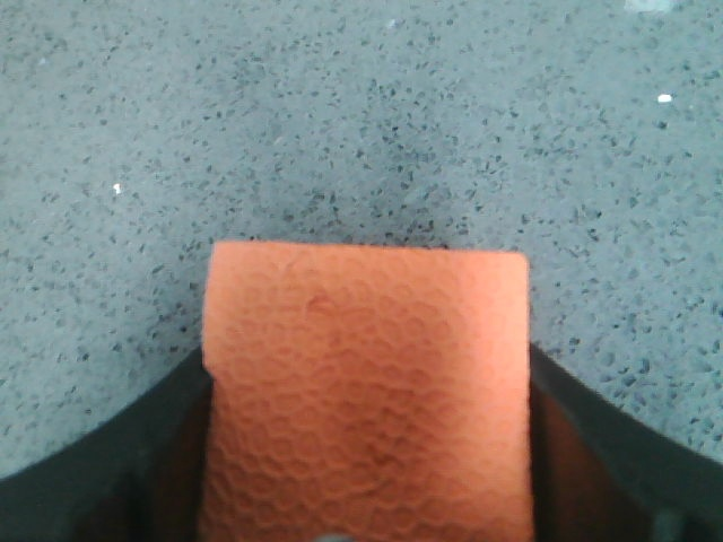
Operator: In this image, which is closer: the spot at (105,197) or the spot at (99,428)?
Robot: The spot at (99,428).
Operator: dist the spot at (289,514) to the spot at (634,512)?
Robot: Approximately 51 mm.
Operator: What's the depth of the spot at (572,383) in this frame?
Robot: Approximately 92 mm.
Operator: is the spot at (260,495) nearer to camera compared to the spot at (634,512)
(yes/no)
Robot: No.
